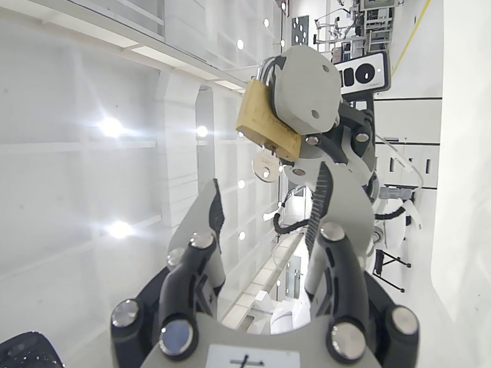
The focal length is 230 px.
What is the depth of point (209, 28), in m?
3.899
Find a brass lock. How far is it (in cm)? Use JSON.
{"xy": [265, 116], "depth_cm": 13.4}
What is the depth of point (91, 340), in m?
2.582
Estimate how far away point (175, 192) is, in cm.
366.9
